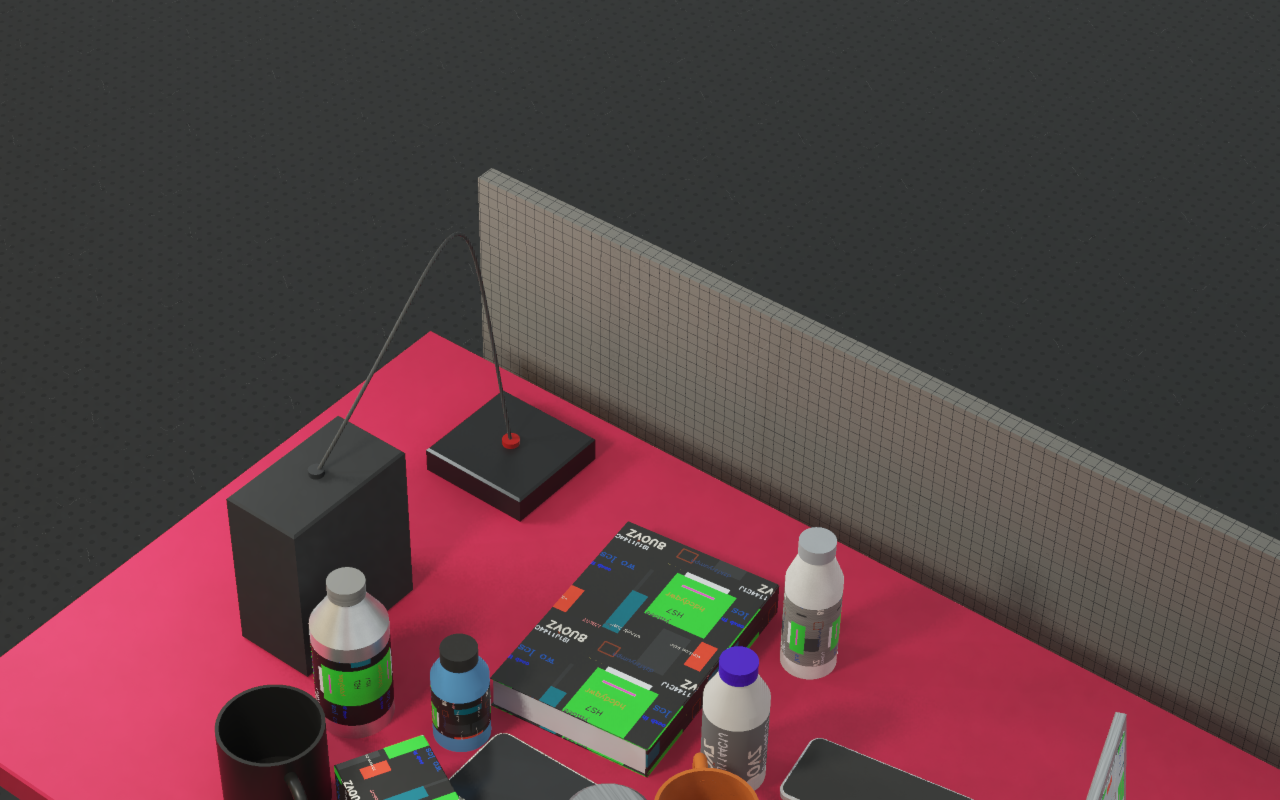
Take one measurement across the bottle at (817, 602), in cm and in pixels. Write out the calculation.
Physical size ≈ 4.5 cm
Endpoints: (784, 600), (841, 605)
Size in the image = √((841 − 784)² + (605 − 600)²) = 57 px
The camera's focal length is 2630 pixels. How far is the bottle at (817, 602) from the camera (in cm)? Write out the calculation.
Depth = focal length × physical size / size in the image = 2630 × 4.5 / 57 = 207.6 cm
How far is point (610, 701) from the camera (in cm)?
207.5
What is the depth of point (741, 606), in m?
2.157
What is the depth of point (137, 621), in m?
2.178
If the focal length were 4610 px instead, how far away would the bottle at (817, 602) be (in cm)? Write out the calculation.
Depth = focal length × physical size / size in the image = 4610 × 4.5 / 57 = 363.9 cm
